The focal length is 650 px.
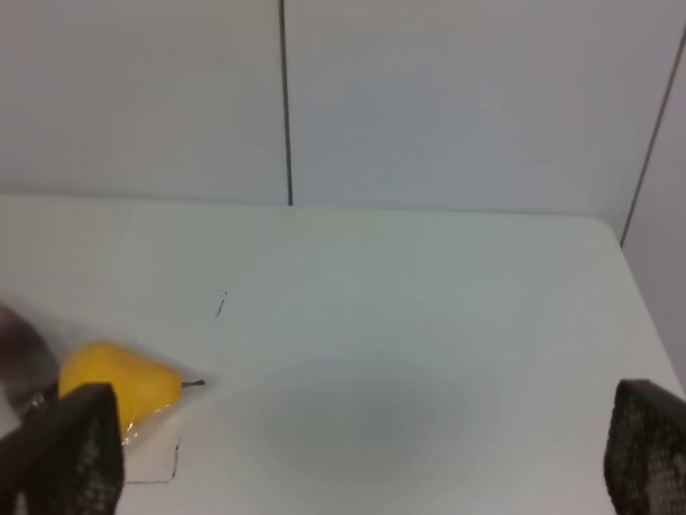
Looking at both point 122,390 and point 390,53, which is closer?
point 122,390

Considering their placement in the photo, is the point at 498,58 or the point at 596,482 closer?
the point at 596,482

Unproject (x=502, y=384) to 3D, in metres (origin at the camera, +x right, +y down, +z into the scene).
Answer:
(0.135, 0.109, 0.567)

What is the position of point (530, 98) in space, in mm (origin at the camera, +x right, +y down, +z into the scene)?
(196, -171, 699)

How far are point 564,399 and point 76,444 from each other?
0.51m

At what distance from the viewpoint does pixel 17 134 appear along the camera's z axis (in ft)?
2.54

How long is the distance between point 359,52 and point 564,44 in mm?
206

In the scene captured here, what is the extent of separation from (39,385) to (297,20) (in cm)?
42.2

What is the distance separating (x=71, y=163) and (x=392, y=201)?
1.279 feet

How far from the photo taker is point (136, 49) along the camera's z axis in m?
0.70

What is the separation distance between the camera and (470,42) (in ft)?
2.19

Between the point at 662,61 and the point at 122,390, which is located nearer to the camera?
the point at 122,390

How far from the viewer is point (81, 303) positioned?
2.142 feet

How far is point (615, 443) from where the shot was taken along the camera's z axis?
4.99 inches

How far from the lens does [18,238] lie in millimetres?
741

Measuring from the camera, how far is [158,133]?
757mm

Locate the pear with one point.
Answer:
[113, 380]

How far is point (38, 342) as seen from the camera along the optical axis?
587 millimetres
